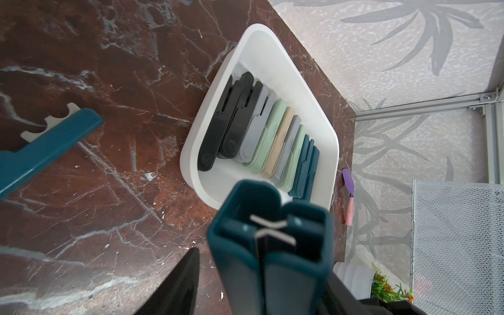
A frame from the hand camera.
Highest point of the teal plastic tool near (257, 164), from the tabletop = 3.9 cm
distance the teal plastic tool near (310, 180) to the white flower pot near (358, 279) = 35.7 cm
